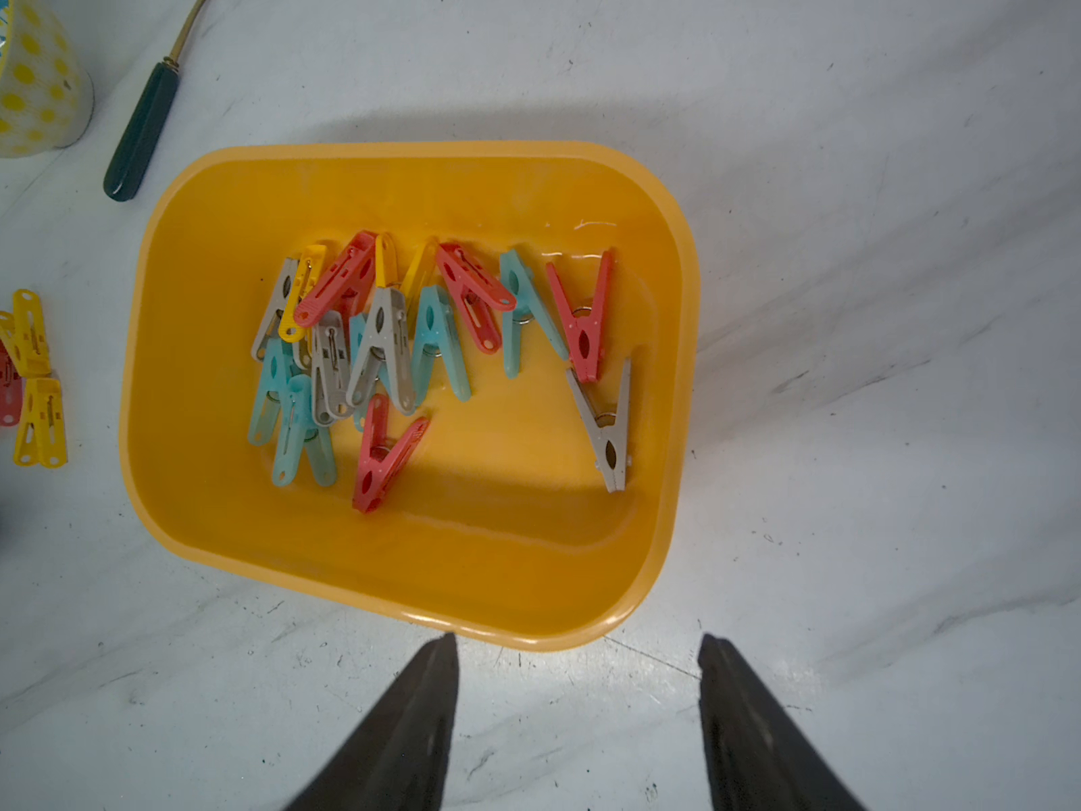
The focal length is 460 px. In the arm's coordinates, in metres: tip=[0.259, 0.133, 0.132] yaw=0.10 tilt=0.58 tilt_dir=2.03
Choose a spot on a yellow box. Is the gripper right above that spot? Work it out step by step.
Yellow box: at (497, 550)
Going straight down, the gripper lands at: (622, 584)
Gap right in the image ≈ -0.067 m
Gap up in the image ≈ -0.004 m
Image right, in the arm's axes = (cos(yaw), sin(yaw)) = (cos(0.10), sin(0.10)) = (0.995, 0.100)
Image up, in the arm's axes = (-sin(yaw), cos(yaw)) = (-0.100, 0.995)
Move = gap right * image right + gap up * image up = -0.067 * (0.995, 0.100) + (-0.004) * (-0.100, 0.995) = (-0.066, -0.011) m
Goal = tip + move = (0.259, 0.133) + (-0.066, -0.011) = (0.193, 0.122) m
Distance to move = sqrt((-0.066)^2 + (-0.011)^2) = 0.067 m
Lined up (within 0.02 m)? 0.067 >= 0.02, so no
